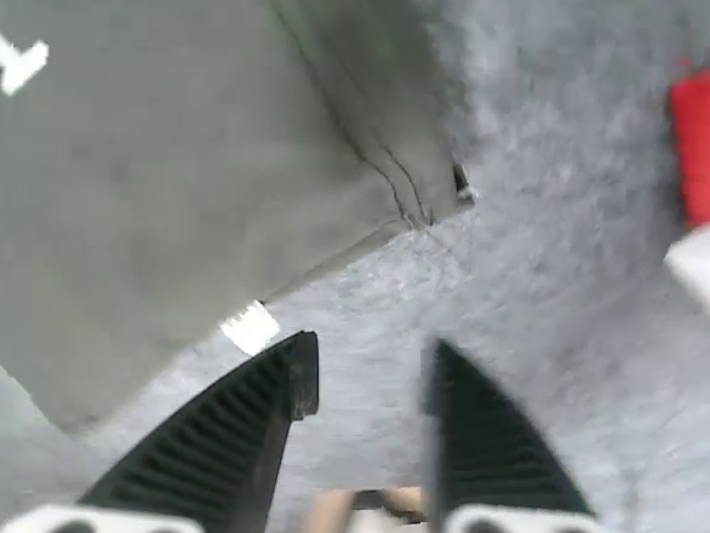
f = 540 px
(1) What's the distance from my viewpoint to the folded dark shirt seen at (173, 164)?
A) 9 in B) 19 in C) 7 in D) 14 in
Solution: C
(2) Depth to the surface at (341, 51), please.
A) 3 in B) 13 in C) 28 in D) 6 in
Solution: D
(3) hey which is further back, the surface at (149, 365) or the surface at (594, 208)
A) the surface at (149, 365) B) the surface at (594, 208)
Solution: A
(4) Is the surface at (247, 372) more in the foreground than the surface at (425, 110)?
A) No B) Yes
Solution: B
